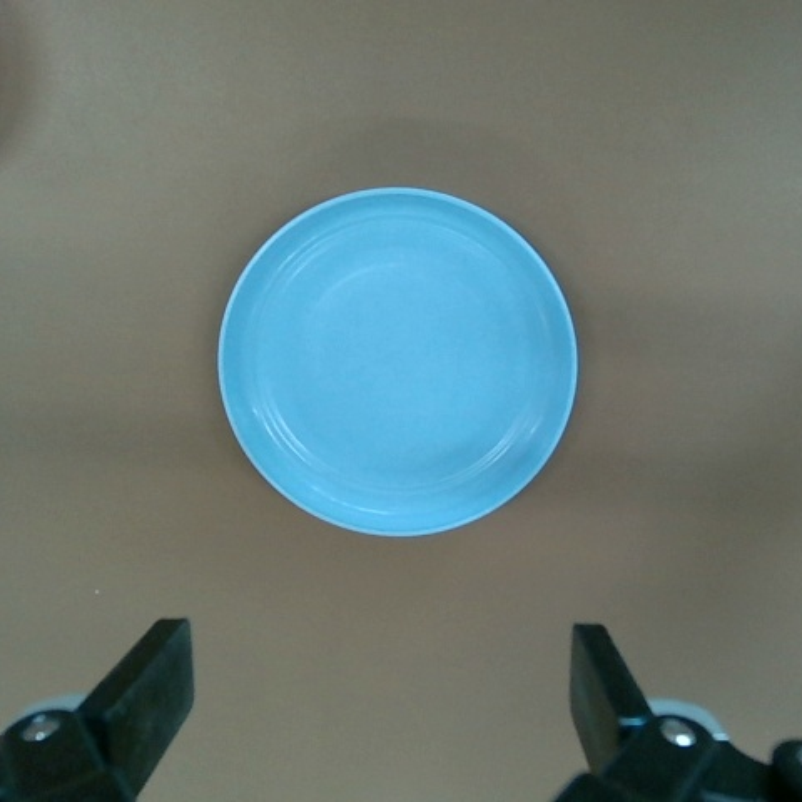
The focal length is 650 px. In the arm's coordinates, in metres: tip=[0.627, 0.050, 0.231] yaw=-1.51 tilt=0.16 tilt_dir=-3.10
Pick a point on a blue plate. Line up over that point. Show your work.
Blue plate: at (398, 363)
Spot straight below the gripper: (409, 401)
Gap right in the image: about -0.007 m
Gap up in the image: about 0.023 m
Image right, in the arm's axes = (cos(yaw), sin(yaw)) = (cos(-1.51), sin(-1.51)) = (0.061, -0.998)
Image up, in the arm's axes = (-sin(yaw), cos(yaw)) = (0.998, 0.061)
Move = gap right * image right + gap up * image up = -0.007 * (0.061, -0.998) + 0.023 * (0.998, 0.061) = (0.023, 0.008) m
Goal = tip + move = (0.627, 0.050) + (0.023, 0.008) = (0.650, 0.058) m
Distance to move = sqrt(0.023^2 + 0.008^2) = 0.024 m
Lined up before moving (within 0.02 m)? 0.024 >= 0.02, so no
